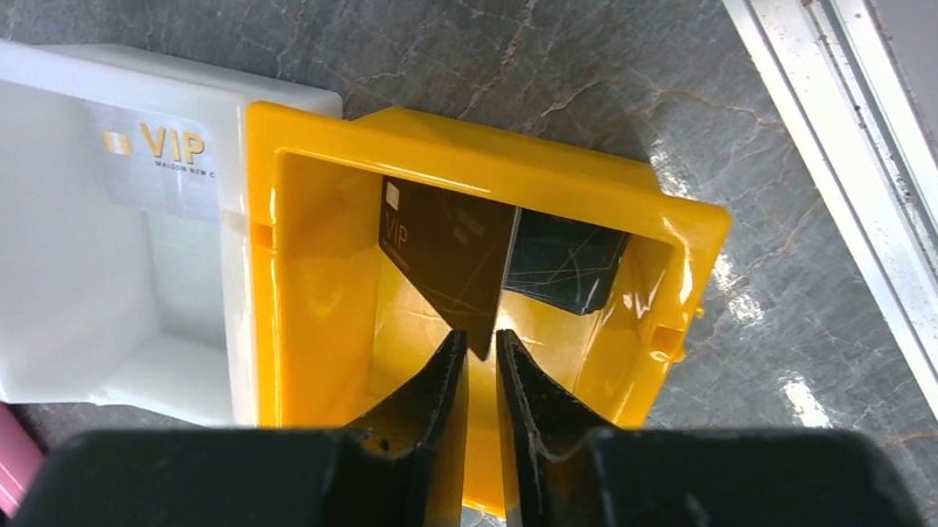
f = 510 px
Question: Can you tell me the distance from the gripper's fingers to the yellow bin at <349, 329>?
Answer: approx. 7.9cm

Question: Does the TCP fall short of the white bin at <123, 285> after 5cm along its heading? Return a boolean.
Answer: true

Question: how much to nudge the hand left or right for the white bin at <123, 285>
Answer: 17.1cm to the left

Question: The dark VIP card at <446, 230>, left of the hand or right of it?
Answer: left

Question: Advance the TCP 1cm along its approach direction: would it remain short of the dark VIP card at <446, 230>? Return a boolean.
Answer: true

